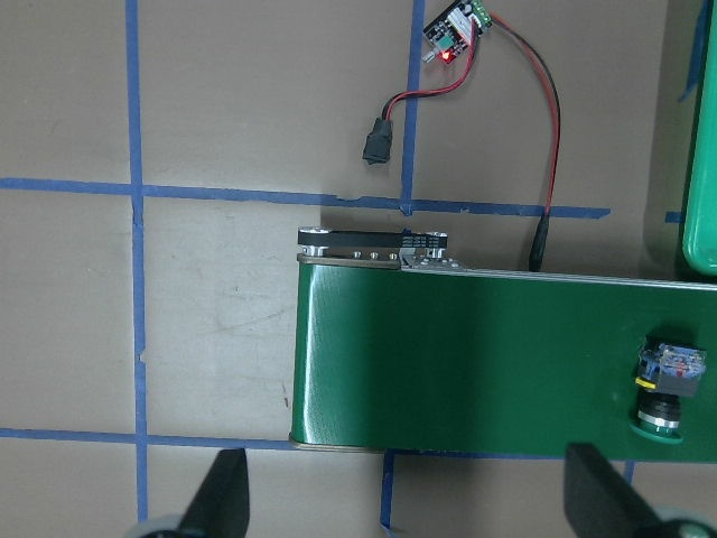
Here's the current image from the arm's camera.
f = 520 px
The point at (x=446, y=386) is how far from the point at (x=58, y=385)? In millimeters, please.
about 363mm
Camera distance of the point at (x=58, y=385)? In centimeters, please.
about 49.1cm
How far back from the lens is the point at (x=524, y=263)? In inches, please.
about 18.8in
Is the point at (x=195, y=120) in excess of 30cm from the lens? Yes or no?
yes
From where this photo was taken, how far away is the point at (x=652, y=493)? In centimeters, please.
about 52.1cm
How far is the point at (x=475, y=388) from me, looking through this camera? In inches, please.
about 16.6in
